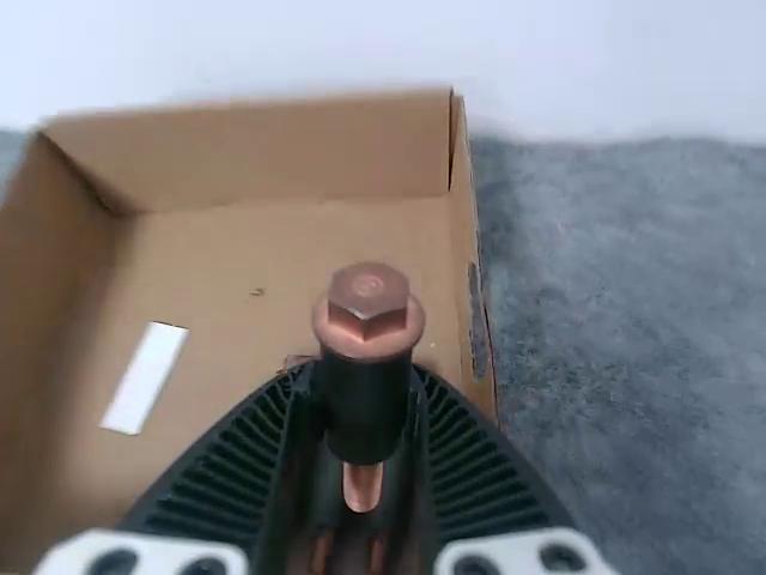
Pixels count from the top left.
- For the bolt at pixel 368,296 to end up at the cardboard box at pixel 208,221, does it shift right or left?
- left
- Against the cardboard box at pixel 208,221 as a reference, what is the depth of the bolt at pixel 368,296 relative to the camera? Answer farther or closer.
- closer
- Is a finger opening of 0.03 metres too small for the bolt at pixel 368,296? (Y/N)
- N
